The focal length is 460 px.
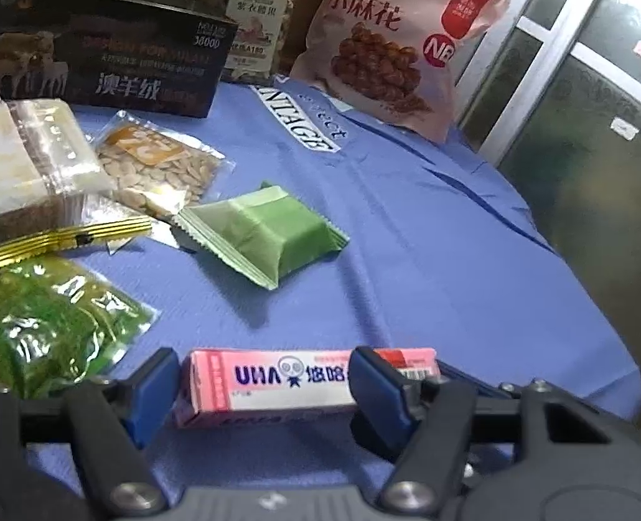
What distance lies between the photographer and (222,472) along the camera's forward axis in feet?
0.49

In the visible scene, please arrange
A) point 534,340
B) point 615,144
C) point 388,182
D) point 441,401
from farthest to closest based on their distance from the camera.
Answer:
point 615,144 → point 388,182 → point 534,340 → point 441,401

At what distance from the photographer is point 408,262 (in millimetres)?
322

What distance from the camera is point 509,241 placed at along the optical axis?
0.46m

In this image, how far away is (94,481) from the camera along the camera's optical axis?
6.0 cm

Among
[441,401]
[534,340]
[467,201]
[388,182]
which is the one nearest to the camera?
[441,401]

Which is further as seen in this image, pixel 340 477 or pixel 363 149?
pixel 363 149

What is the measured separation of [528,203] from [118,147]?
0.59m

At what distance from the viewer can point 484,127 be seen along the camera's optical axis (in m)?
0.72

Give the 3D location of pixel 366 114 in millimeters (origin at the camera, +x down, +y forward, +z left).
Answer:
(-182, 561, -60)

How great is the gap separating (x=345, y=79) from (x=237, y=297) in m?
0.41

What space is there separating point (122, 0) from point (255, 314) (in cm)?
23.4

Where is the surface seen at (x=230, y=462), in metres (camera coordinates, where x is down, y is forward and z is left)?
(0.073, 0.154, 0.031)

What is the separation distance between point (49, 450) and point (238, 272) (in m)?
0.14

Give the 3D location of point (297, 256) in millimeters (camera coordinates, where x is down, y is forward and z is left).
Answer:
(-2, 251, 12)

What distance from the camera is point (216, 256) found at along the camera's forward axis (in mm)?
236

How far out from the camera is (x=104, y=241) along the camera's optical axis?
20.0 centimetres

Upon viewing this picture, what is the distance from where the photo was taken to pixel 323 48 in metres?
0.55

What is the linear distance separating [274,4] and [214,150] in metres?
0.23

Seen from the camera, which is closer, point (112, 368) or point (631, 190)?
point (112, 368)

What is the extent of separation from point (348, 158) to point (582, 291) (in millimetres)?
323

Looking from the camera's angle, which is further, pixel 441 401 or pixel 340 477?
pixel 340 477

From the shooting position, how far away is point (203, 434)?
0.517 feet
